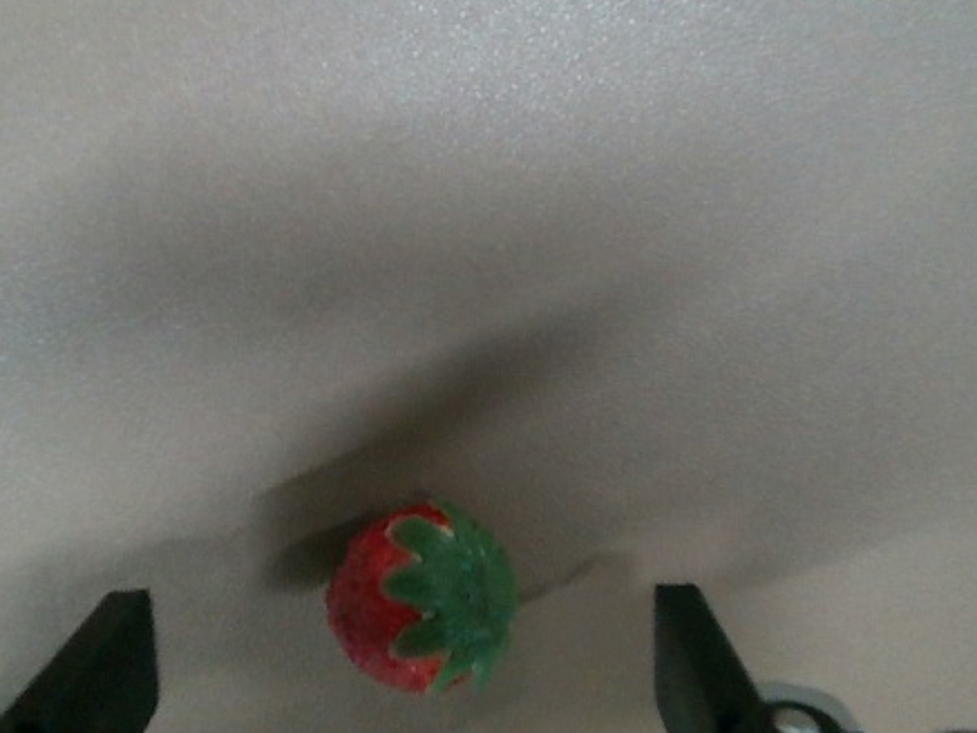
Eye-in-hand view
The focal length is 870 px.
Query: how far away is the strawberry from the camera in this shot
Result: About 14.1 cm
Query: up or down in the picture so the gripper points at the strawberry
Result: Up
